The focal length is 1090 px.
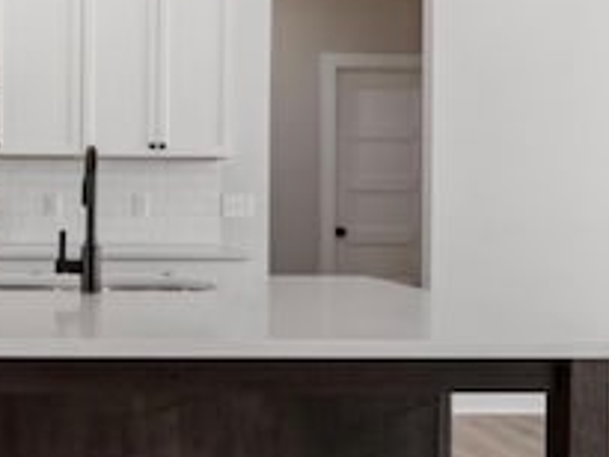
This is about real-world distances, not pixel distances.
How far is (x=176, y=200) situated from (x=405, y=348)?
3.63 m

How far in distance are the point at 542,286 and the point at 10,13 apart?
3.04 m

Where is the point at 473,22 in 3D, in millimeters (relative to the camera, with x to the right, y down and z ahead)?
(819, -1048, 5854)

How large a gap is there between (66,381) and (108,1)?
3462mm

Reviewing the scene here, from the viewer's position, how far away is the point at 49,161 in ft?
16.9

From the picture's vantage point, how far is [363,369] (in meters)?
1.86

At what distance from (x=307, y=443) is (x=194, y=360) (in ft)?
2.80

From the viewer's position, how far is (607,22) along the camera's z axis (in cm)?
605

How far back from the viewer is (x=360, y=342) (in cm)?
183

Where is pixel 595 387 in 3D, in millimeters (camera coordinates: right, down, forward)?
(452, 255, 1928)

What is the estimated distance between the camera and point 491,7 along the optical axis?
231 inches

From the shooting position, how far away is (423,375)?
6.19 feet

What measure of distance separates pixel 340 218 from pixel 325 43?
115 cm

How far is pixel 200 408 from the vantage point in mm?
2525

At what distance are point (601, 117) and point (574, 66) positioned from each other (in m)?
0.29

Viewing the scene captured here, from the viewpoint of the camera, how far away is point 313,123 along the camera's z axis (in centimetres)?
729

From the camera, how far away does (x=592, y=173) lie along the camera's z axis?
6.07 m

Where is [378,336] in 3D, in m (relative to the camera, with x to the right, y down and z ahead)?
(0.11, 0.18, 1.88)
